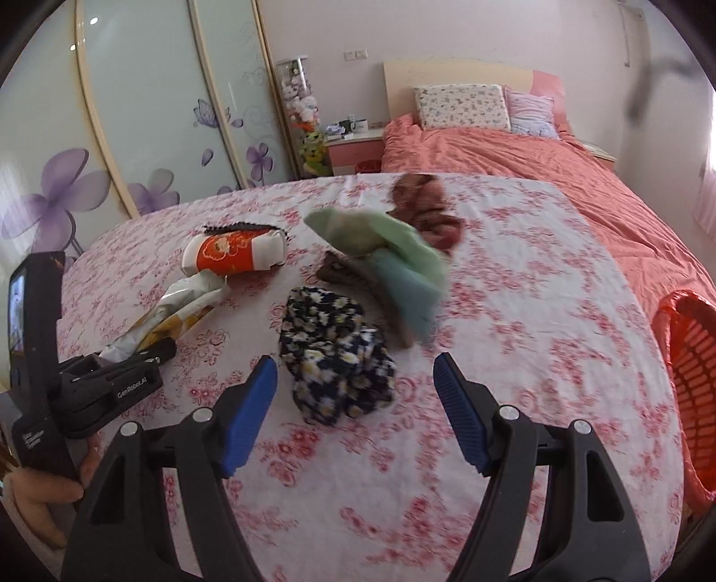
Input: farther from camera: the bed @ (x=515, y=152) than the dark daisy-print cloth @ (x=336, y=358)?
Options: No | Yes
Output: Yes
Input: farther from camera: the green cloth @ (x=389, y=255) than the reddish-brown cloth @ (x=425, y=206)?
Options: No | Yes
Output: No
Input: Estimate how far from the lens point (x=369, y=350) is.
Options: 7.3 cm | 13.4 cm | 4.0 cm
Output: 13.4 cm
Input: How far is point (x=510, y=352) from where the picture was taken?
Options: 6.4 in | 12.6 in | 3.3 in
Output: 6.4 in
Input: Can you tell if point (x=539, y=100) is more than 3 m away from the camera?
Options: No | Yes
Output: No
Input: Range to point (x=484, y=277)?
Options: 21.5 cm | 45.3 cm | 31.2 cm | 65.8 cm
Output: 21.5 cm
